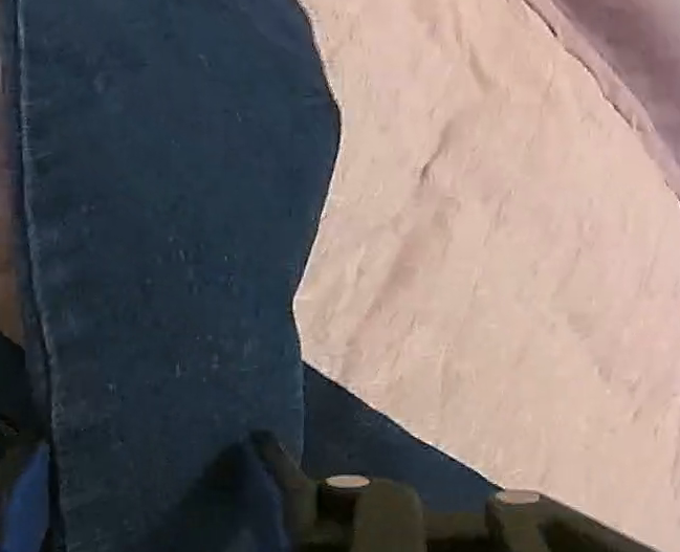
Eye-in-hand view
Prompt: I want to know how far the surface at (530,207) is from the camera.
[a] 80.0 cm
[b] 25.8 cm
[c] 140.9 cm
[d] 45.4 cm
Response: [d]

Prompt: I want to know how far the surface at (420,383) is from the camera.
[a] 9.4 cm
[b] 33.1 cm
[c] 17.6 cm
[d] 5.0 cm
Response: [b]

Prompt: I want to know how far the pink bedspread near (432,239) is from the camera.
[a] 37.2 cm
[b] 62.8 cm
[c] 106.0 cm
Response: [a]

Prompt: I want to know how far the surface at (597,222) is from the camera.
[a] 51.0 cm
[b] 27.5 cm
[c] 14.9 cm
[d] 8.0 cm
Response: [a]

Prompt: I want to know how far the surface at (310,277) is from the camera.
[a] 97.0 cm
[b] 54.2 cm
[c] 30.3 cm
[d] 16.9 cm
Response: [c]

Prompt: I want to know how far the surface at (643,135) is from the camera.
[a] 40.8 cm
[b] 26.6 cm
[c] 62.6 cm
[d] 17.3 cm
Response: [c]

